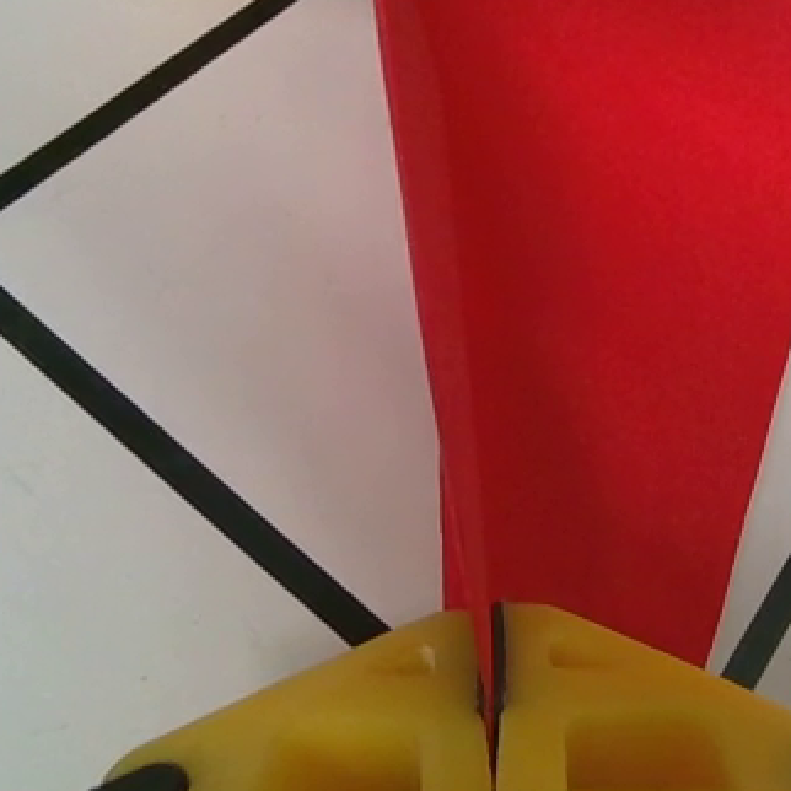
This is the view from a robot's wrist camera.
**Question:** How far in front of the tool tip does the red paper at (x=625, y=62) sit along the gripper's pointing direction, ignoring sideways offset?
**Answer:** 0.070 meters

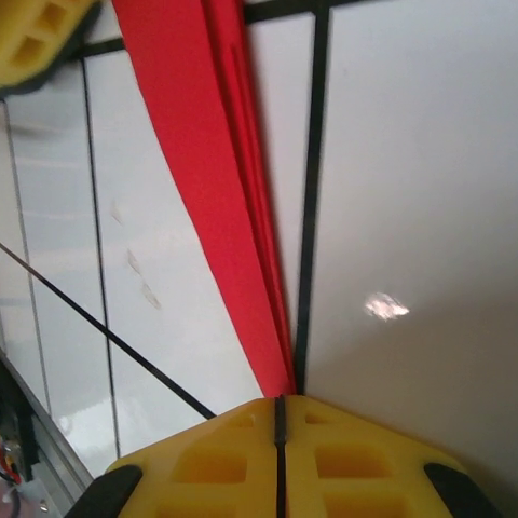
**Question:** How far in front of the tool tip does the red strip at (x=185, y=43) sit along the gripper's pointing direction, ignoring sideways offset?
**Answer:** 0.035 meters

